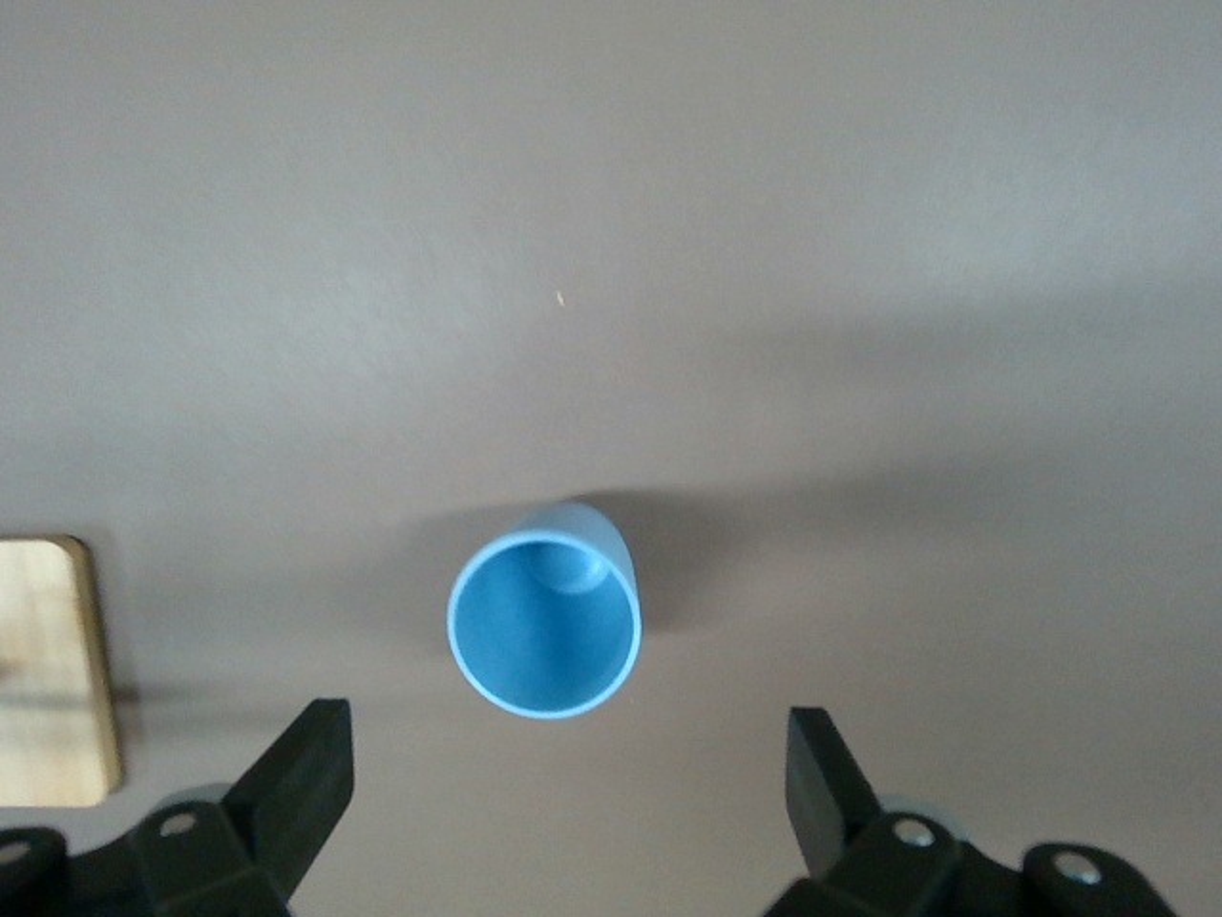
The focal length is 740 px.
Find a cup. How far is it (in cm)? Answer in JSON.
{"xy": [545, 614], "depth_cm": 38.3}
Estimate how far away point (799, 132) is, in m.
0.357
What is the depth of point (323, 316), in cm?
38.1
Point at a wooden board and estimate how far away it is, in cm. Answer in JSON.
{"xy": [48, 669], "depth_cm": 41.3}
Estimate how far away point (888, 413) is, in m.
0.381
